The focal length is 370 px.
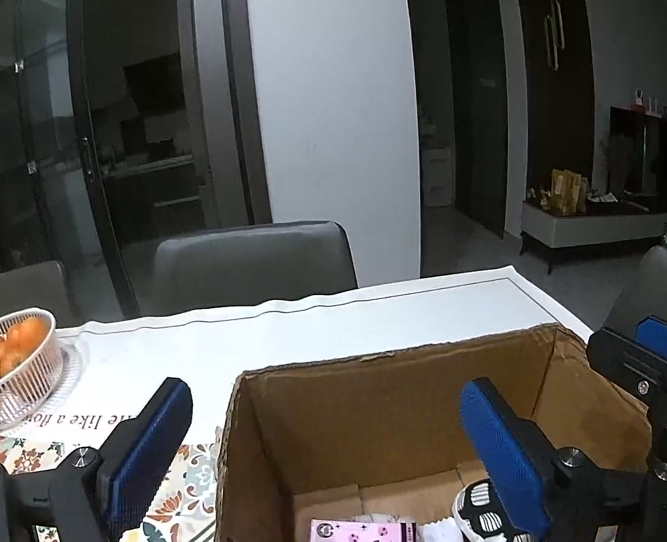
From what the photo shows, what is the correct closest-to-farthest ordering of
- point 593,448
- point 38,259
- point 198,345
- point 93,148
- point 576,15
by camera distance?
1. point 593,448
2. point 198,345
3. point 93,148
4. point 38,259
5. point 576,15

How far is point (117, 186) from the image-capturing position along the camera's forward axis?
2846mm

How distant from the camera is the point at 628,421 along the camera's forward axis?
15.4cm

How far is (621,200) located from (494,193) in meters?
1.05

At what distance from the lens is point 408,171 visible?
136.8 centimetres

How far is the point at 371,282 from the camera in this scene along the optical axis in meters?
1.54

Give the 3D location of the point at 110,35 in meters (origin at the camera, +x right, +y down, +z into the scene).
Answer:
(-1.905, -2.054, 2.291)

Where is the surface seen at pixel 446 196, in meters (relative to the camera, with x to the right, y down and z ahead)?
(1.103, -0.727, 3.453)

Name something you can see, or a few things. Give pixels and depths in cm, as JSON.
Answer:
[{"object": "cardboard box", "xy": [391, 395], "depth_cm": 23.5}, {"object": "white table", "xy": [391, 311], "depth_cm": 55.2}]

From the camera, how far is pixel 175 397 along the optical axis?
10.0 cm

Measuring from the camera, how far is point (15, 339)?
1.373ft

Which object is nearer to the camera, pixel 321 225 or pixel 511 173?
pixel 321 225

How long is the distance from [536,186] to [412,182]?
1407 millimetres

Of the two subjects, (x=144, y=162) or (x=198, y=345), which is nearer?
(x=198, y=345)

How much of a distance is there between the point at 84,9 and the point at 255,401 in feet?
5.70

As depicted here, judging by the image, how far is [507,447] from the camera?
0.08m

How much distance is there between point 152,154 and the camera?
280.4 cm

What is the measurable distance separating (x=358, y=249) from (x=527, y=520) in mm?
1414
